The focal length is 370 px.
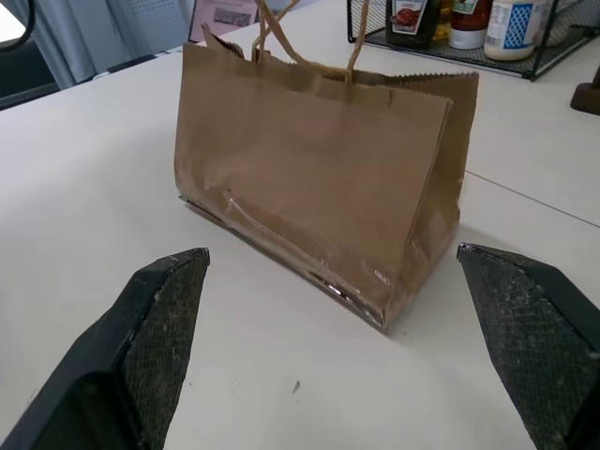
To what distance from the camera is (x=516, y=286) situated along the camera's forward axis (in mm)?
77

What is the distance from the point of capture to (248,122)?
0.251 metres

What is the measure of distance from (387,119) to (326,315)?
11.6cm

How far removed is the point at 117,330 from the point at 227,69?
0.233 metres

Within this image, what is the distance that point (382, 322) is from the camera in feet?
0.671

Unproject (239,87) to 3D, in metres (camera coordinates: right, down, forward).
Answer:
(-0.039, -0.095, 0.253)

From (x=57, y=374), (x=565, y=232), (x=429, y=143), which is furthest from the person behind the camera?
(x=565, y=232)

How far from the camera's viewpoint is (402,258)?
0.624 feet

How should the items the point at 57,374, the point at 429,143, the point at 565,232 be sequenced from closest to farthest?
1. the point at 57,374
2. the point at 429,143
3. the point at 565,232

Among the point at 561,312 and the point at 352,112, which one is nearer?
the point at 561,312

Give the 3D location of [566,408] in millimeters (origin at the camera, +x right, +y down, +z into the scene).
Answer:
(46, 31, 62)

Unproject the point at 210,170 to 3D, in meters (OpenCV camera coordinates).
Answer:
(-0.064, -0.042, 0.278)

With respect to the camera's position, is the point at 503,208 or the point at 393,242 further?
the point at 503,208

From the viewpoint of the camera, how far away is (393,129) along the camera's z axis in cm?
18.8

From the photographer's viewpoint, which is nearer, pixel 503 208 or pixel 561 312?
pixel 561 312

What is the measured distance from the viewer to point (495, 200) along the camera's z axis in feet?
0.920

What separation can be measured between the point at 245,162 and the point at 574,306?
0.710 feet

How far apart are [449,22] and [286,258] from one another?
0.468 meters

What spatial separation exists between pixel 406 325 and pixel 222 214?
0.495 ft

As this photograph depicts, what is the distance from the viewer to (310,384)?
0.620 feet

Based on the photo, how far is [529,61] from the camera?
45.7cm

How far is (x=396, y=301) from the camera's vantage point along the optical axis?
7.91 inches
